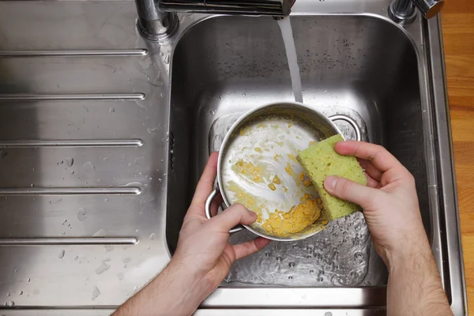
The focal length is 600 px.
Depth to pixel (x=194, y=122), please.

Pixel (x=194, y=122) is at a depth of 90.2 centimeters.

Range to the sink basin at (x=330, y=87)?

The distance from the camera to the sink basin at (x=330, y=87) comes out to 91.5 centimeters.

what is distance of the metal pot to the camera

The distance from the camera to the metal pot is 80.1 centimeters.

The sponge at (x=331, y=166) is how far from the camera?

The sponge at (x=331, y=166) appears at a camera distance of 69.9 centimeters.

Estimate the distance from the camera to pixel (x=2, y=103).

The range from the camera to pixel (x=2, y=103) is 80.2 centimeters.

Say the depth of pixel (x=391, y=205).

Along the camera's viewing axis, pixel (x=391, y=205) is 67.9 centimeters out.

